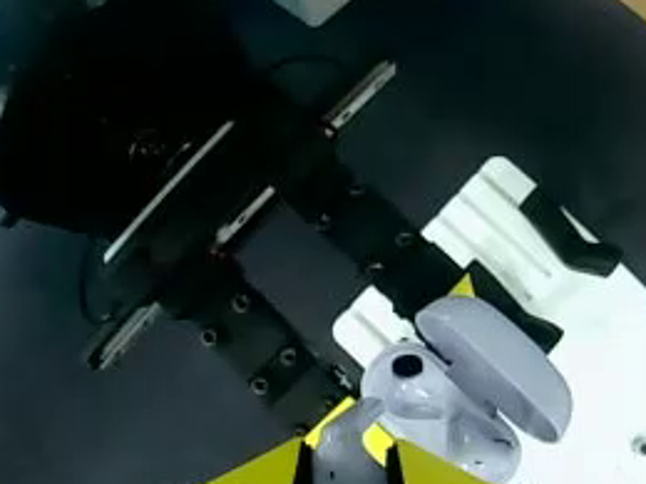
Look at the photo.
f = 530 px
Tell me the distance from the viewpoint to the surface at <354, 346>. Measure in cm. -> 31.4 cm
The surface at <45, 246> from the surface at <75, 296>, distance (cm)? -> 5.0 cm
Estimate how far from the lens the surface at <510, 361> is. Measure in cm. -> 11.8 cm
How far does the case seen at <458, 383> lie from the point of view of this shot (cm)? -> 12.8 cm
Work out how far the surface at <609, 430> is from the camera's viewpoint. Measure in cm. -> 27.8 cm
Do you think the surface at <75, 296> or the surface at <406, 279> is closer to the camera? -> the surface at <406, 279>
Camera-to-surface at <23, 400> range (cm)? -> 34.5 cm
